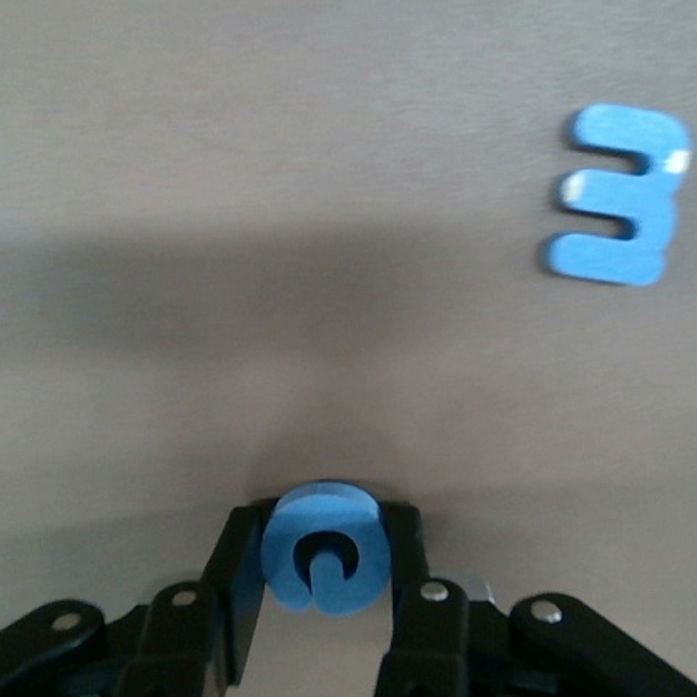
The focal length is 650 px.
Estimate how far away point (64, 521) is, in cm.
16.0
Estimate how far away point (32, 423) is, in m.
0.156
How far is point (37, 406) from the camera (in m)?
0.155
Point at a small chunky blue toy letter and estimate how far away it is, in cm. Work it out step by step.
Position in the image: (646, 135)
Edges: (561, 182), (674, 206)
Apparent size = sqrt((674 - 561)^2 + (206 - 182)^2) = 116 px
True size ≈ 2.5 cm
Depth = focal length * true size / apparent size = 650 * 2.5 / 116 = 14.0 cm
